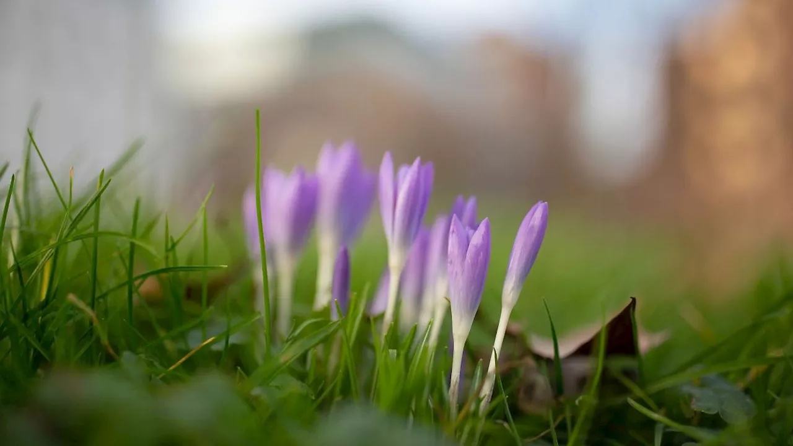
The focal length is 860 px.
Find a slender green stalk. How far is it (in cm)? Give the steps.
Position in the image: (261, 228)
Edge pixels: (256, 109), (266, 356)
Size in the image = sqrt((266 - 256)^2 + (356 - 109)^2) = 247 px
Real size ≈ 10.8 cm
Distance = focal length * real size / size in the image = 860 * 10.8 / 247 = 37.6 cm
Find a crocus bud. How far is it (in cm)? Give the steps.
Position in the image: (466, 288)
Edge pixels: (453, 418), (483, 220)
Size in the image = sqrt((483 - 453)^2 + (418 - 220)^2) = 200 px
Real size ≈ 8.5 cm
Distance = focal length * real size / size in the image = 860 * 8.5 / 200 = 36.5 cm
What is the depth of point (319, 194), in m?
0.452
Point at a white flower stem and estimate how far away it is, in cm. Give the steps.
Position in the image: (494, 358)
Edge pixels: (481, 412), (507, 306)
Size in the image = sqrt((507 - 481)^2 + (412 - 306)^2) = 109 px
Real size ≈ 4.6 cm
Distance = focal length * real size / size in the image = 860 * 4.6 / 109 = 36.3 cm
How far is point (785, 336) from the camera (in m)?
0.518
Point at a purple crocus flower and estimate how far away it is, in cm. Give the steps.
Position in the image: (516, 282)
Edge pixels: (481, 409), (540, 202)
Size in the image = sqrt((540 - 481)^2 + (409 - 202)^2) = 215 px
Real size ≈ 9.2 cm
Distance = focal length * real size / size in the image = 860 * 9.2 / 215 = 36.8 cm
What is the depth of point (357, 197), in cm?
45.2
